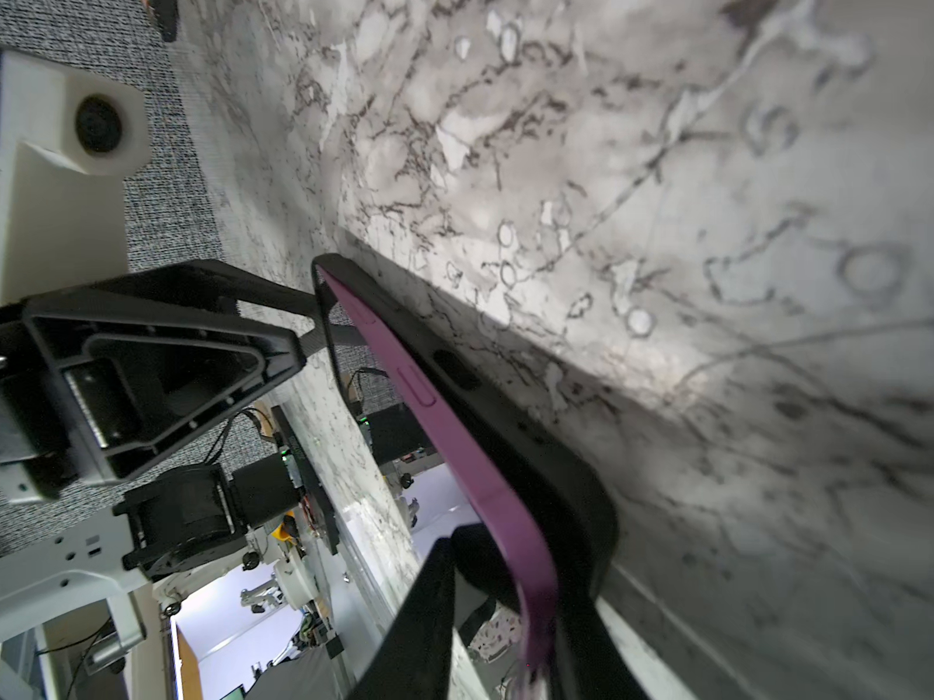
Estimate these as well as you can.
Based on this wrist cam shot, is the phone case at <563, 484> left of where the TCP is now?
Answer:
Nope
